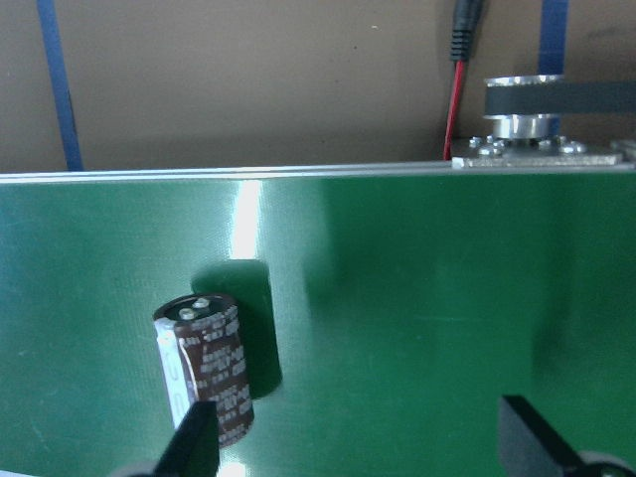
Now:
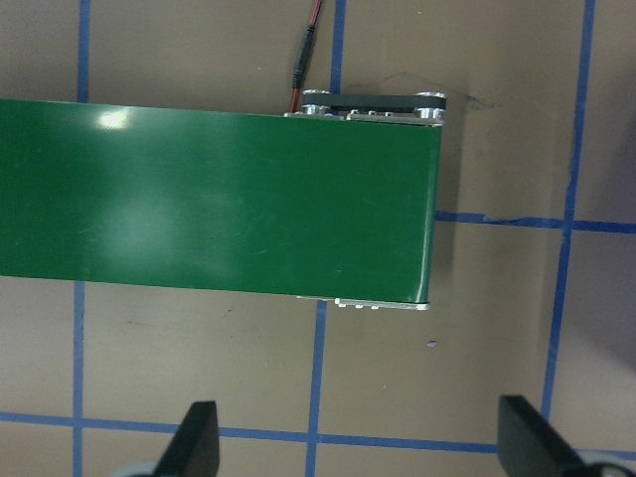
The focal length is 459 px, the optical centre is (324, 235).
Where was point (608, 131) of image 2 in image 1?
out of view
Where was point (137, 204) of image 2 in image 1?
hidden
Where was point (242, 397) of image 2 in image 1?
out of view
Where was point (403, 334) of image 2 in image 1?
out of view
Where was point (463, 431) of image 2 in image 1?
out of view
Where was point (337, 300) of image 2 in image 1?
out of view
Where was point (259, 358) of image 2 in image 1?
out of view
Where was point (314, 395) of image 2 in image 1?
out of view
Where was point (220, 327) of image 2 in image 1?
out of view
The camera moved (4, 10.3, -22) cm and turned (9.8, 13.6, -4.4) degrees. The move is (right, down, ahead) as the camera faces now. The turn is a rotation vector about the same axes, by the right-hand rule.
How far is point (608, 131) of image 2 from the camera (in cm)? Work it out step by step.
Match in image 1: out of view, so can't triangulate
Estimated depth ≈ 44.3 cm
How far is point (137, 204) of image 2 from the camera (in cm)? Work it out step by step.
Match in image 1: hidden, so can't triangulate
Estimated depth ≈ 38.1 cm
